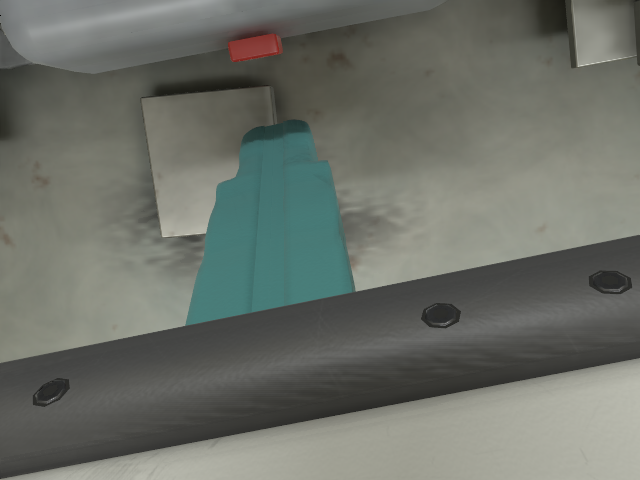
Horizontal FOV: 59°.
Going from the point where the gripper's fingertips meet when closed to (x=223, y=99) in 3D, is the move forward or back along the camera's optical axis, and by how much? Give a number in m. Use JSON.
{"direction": "forward", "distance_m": 0.030}

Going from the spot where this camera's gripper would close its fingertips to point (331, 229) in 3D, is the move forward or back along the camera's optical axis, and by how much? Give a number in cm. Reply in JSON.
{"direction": "back", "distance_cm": 6.9}

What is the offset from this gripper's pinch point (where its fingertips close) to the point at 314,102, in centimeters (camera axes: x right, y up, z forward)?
(1.0, 2.9, 4.4)

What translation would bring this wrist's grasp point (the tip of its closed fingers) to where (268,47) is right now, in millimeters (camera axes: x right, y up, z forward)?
(-4, 35, -3)

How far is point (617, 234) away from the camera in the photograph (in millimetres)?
237

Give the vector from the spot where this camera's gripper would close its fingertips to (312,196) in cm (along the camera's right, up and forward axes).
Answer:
(1.0, -1.7, -5.6)

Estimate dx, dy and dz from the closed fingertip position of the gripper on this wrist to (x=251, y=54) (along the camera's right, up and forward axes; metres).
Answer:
(-0.010, 0.033, -0.003)

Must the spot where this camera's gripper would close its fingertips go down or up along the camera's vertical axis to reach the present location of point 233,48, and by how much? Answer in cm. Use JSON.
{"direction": "up", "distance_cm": 3.5}

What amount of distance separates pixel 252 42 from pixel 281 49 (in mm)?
21

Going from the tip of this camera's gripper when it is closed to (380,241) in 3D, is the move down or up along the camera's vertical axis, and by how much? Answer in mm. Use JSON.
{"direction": "down", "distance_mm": 27}

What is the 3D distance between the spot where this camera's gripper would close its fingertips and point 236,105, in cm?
4.4

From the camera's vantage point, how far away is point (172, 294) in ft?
0.799

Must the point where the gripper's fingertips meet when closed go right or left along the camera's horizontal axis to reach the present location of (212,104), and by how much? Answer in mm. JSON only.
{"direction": "left", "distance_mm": 29}

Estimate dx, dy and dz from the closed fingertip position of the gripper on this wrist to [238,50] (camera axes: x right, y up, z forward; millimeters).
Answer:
(-14, 34, -3)

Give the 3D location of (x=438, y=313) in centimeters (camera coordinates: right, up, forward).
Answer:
(1.5, -0.9, 6.9)

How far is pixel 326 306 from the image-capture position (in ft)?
0.248

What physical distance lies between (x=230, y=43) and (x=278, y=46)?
15mm

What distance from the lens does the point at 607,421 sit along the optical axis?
0.052 metres

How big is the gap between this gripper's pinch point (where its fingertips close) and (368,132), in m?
0.058
